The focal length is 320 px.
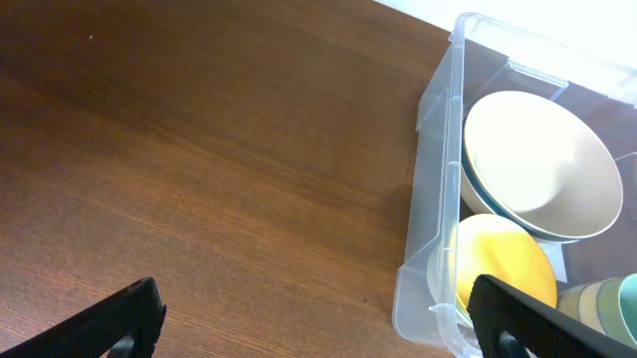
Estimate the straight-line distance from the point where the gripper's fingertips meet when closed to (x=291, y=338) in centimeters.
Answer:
25.7

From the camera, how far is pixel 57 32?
42.7cm

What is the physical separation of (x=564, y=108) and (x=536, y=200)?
0.456ft

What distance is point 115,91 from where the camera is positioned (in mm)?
404

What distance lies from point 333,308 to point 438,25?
536 mm

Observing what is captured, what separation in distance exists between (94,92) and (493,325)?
47.5 cm

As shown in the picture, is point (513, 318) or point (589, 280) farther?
point (589, 280)

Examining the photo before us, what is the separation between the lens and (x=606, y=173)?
15.88 inches

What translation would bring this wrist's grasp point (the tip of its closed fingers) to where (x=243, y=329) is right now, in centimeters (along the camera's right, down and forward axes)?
(-7.3, 11.3, 21.9)

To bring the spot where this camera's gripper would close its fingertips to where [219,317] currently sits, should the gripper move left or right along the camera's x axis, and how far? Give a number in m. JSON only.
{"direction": "left", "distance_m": 0.096}

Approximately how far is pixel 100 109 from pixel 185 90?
102 millimetres

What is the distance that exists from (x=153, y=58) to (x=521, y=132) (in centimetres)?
52.2

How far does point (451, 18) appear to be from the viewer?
0.580 m

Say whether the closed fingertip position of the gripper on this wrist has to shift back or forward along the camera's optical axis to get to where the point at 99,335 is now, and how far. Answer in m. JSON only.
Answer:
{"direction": "back", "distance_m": 0.026}

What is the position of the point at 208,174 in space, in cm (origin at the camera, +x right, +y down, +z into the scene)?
(-13.0, -0.6, 37.9)

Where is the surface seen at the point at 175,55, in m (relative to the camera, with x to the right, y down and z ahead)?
(-0.200, -0.174, 0.448)

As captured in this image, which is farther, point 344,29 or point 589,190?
point 344,29

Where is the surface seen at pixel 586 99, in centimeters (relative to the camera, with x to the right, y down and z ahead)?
(36.6, -10.9, 43.7)

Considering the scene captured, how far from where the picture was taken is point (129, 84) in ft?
1.355

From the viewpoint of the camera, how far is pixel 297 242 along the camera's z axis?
364 millimetres

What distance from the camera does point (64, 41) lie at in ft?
1.388

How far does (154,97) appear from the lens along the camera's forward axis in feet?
1.349

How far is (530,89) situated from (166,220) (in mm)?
502

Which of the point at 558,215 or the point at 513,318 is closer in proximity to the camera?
the point at 513,318

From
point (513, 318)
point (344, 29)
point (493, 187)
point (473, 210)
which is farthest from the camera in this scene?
point (344, 29)

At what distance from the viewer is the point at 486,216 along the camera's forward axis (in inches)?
13.60

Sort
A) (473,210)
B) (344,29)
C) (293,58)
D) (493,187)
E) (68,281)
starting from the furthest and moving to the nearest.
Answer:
(344,29) > (293,58) > (493,187) > (473,210) > (68,281)
